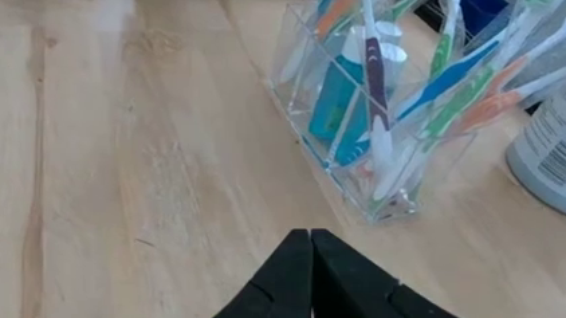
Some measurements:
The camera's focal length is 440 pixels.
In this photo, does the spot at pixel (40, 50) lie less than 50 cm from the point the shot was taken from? yes
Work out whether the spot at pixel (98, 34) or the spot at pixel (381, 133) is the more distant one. the spot at pixel (98, 34)
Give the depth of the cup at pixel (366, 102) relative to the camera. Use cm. 29.4 cm
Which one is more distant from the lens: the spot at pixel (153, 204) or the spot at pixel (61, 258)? the spot at pixel (153, 204)
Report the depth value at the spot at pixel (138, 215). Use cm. 26.5 cm
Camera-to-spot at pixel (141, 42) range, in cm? 41.2 cm
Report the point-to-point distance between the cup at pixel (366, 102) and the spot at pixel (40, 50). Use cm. 28.1 cm
